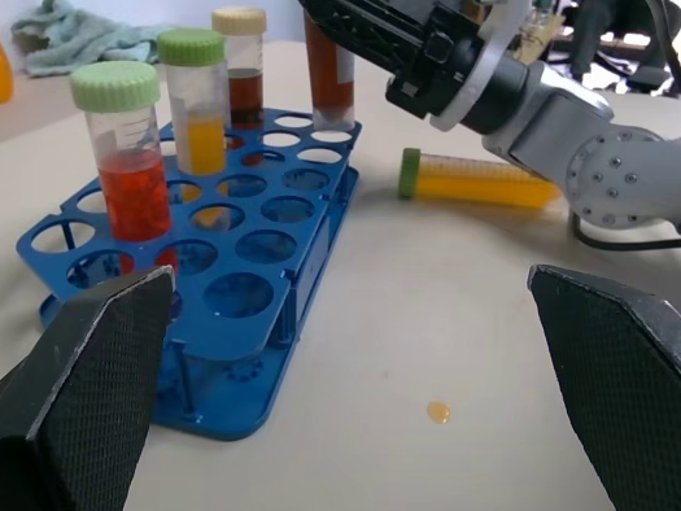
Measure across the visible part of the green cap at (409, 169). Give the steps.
Actual size ≈ 3.6 cm
Endpoints: (405, 198), (413, 148)
Size in the image = √((413 - 405)² + (198 - 148)²) = 51 px
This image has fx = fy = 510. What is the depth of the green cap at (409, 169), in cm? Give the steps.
Distance from the camera = focal length × actual size / size in the image = 510 × 3.6 / 51 = 36.0 cm
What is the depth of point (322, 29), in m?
0.294
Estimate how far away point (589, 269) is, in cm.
29.6
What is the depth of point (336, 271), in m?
0.291
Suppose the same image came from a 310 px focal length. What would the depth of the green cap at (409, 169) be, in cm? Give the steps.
Distance from the camera = focal length × actual size / size in the image = 310 × 3.6 / 51 = 21.9 cm
